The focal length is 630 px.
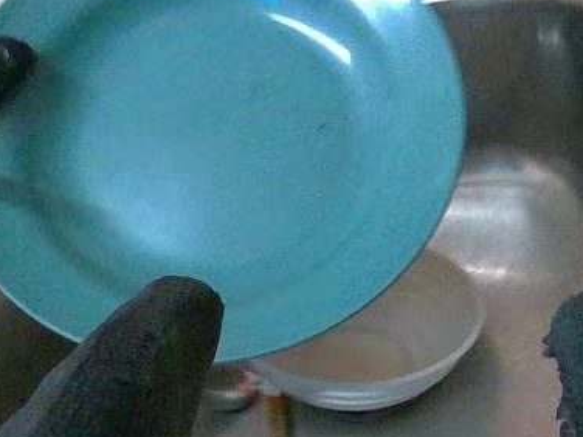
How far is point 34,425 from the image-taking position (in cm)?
6.4

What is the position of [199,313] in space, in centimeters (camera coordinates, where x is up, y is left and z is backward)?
(-1.5, 1.4, -9.5)

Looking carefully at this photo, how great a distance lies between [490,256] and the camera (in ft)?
1.419

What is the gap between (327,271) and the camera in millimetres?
247

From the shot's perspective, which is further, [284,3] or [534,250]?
[534,250]

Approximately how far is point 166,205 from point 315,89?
0.283 feet

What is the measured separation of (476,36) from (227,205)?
0.245 m

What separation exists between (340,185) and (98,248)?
10.9 cm

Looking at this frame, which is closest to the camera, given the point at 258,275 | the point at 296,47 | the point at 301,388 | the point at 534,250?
the point at 258,275

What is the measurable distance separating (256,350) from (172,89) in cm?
14.1

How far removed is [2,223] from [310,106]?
144 millimetres

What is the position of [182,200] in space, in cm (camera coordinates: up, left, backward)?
(0.8, 4.8, -28.2)

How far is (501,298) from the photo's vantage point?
40.5 cm

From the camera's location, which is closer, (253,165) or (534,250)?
(253,165)

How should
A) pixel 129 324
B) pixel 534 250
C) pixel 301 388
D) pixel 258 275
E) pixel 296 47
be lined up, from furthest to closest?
1. pixel 534 250
2. pixel 301 388
3. pixel 296 47
4. pixel 258 275
5. pixel 129 324

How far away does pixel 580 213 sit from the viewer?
0.412 meters

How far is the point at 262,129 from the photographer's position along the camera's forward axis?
288mm

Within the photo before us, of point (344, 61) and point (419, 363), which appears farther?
point (419, 363)

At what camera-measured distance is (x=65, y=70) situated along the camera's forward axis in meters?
0.309

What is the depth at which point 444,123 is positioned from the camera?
0.252m

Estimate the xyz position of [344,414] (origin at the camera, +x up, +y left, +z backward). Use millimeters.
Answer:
(-124, -34, -388)

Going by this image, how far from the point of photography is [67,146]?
0.983 ft

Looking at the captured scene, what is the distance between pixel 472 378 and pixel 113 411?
1.117 ft
